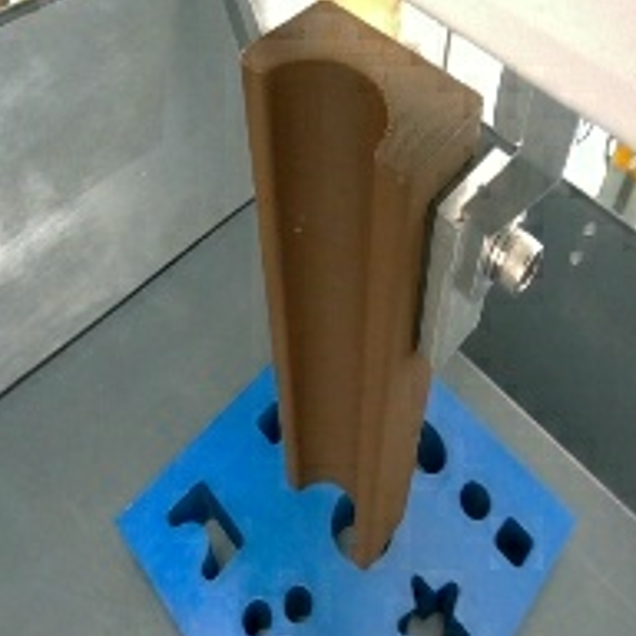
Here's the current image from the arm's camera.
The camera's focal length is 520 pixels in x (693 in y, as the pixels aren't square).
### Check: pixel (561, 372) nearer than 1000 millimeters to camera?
yes

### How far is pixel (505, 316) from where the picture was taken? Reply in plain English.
The depth of pixel (505, 316) is 439 millimeters.

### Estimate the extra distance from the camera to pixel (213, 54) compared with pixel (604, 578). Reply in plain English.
Taking pixel (604, 578) as the reference, pixel (213, 54) is farther away by 195 millimeters.

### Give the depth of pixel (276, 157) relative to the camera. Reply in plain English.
Pixel (276, 157) lies at roughly 132 millimeters from the camera.

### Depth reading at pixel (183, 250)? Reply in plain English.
Along the camera's viewing axis, pixel (183, 250) is 544 millimeters out.

